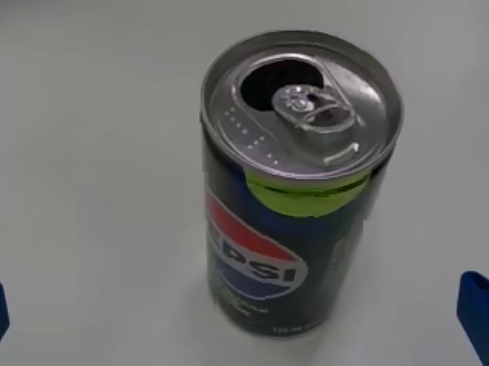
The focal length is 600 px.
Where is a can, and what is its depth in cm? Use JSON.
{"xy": [298, 184], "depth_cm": 14.6}
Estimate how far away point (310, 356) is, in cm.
22.1
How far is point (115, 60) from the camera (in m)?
0.31
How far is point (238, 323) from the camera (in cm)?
22.4
